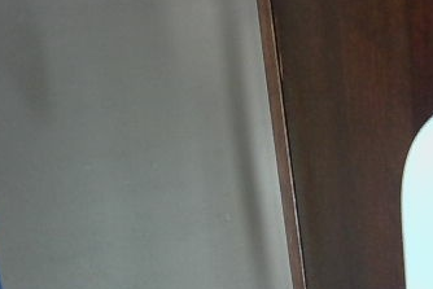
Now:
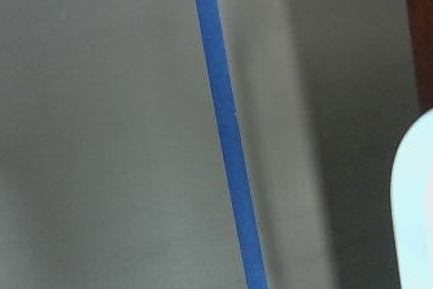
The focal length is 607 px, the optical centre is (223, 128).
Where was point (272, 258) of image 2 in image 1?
out of view
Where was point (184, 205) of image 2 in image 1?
out of view
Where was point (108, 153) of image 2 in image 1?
out of view
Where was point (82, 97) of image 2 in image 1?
out of view
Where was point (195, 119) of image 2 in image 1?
out of view
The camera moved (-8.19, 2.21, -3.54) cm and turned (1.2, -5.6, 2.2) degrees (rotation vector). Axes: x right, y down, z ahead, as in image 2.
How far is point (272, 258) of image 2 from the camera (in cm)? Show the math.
Match in image 1: out of view, so can't triangulate
Depth by eye ≈ 29.9 cm
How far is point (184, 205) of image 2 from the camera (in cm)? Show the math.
Match in image 1: out of view, so can't triangulate
Depth by eye ≈ 28.2 cm
